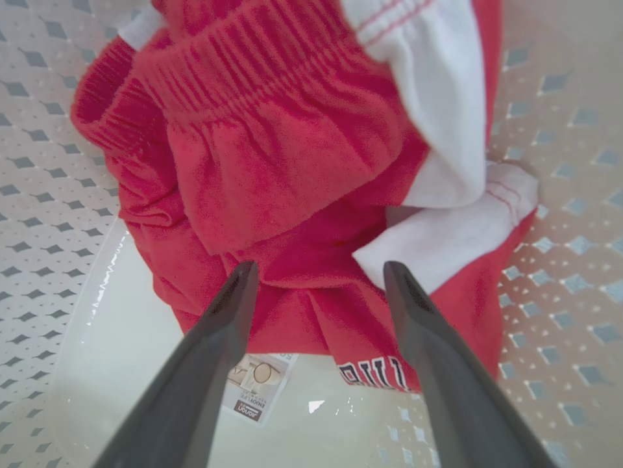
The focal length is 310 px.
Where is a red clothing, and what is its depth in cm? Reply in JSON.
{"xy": [277, 163], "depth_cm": 8.1}
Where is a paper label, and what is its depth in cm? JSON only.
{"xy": [253, 387], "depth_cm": 18.5}
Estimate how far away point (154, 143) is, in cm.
12.3
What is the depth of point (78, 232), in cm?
16.0
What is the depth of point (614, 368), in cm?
8.4
